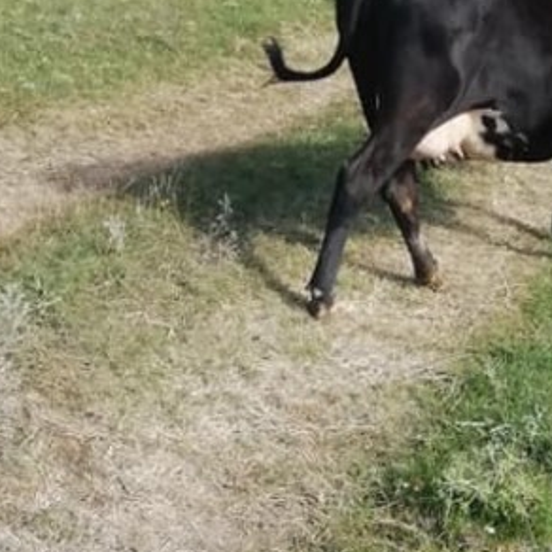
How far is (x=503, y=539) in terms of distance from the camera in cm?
402

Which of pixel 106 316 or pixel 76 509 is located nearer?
pixel 76 509

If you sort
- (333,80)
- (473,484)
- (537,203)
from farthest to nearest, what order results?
(333,80) → (537,203) → (473,484)

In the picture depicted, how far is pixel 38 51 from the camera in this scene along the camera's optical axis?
8445 millimetres

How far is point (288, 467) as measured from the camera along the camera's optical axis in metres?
4.41

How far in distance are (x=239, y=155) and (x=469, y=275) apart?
1862 mm

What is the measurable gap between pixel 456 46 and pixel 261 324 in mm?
1492

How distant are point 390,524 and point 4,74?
5.03 meters

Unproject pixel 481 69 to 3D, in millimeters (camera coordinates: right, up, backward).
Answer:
(918, 927, -5302)

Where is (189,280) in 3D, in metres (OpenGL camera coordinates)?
(-0.40, -0.02, -5.59)

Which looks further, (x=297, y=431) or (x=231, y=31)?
(x=231, y=31)

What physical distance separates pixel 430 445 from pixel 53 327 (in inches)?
65.9

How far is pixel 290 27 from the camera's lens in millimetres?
9898

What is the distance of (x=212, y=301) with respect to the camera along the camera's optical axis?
545cm

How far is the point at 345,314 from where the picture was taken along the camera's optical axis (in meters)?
5.47

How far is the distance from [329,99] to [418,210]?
98.4 inches

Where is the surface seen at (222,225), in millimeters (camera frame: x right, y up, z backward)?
(-277, 259, -6102)

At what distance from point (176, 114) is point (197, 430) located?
376cm

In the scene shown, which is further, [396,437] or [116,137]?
[116,137]

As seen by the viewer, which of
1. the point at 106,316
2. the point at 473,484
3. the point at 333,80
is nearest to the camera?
the point at 473,484

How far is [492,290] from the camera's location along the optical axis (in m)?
5.84

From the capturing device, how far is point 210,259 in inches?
228

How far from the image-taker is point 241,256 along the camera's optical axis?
588 centimetres
